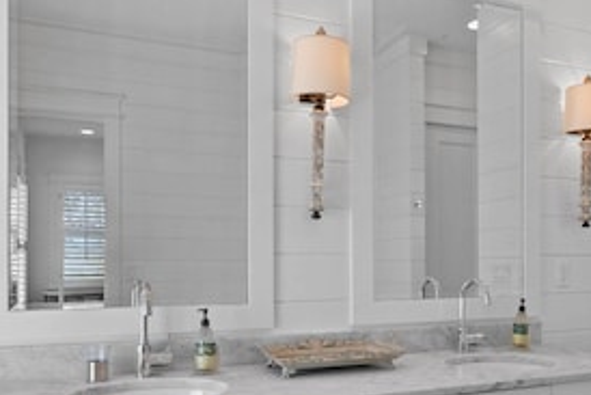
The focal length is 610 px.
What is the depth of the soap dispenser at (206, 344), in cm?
192.2
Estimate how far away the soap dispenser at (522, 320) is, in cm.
243.2
